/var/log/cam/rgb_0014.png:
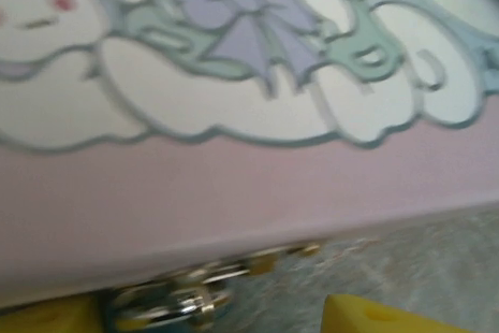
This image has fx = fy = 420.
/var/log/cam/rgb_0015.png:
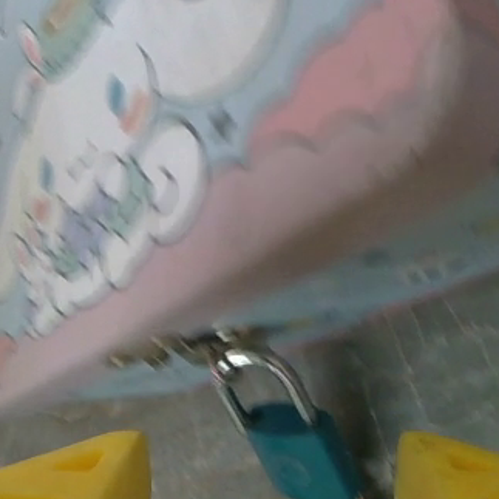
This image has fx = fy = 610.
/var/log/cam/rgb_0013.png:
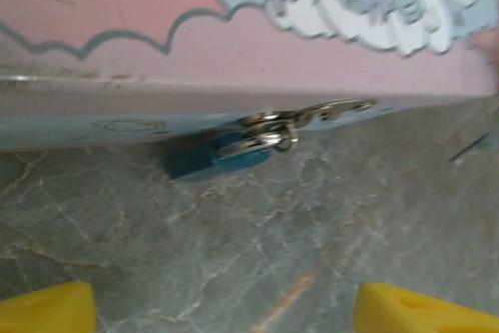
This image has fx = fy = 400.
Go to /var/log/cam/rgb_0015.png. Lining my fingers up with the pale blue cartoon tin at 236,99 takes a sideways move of 6 millimeters to the left.
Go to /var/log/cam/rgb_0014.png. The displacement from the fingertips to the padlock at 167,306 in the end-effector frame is 9 millimeters to the left, 9 millimeters up and 6 millimeters back.
